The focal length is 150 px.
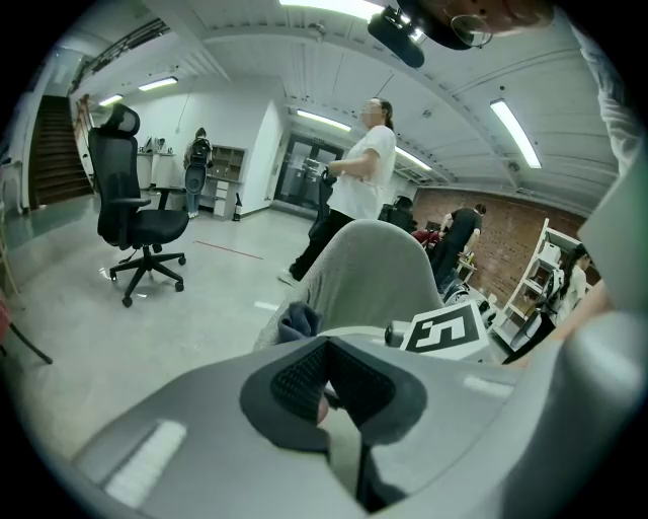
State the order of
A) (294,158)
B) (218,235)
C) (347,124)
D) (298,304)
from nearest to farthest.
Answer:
1. (298,304)
2. (218,235)
3. (347,124)
4. (294,158)

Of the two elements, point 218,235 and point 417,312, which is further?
point 218,235

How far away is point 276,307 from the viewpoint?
1058mm

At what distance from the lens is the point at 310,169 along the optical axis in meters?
4.178

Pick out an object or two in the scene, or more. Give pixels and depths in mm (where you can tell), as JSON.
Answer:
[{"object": "cloth", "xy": [299, 323], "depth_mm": 157}, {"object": "person", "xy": [358, 171]}, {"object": "black office chair", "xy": [137, 204]}]

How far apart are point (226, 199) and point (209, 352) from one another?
239.7cm

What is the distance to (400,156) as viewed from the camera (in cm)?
357.0

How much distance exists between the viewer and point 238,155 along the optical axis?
2173 mm

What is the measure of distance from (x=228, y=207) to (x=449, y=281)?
3941mm

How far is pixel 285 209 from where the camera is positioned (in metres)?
4.497

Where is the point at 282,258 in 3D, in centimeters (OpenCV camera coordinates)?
(-50.7, -1.6, 178.1)

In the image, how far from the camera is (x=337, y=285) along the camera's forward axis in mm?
311

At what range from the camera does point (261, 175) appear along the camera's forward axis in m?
3.124

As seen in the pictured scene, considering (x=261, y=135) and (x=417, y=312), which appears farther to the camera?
(x=261, y=135)

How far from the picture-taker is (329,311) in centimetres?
32.2

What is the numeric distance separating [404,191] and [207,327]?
5720 mm

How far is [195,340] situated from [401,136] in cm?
459.3

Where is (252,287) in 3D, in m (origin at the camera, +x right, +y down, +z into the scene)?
(-0.589, 0.219, 1.158)
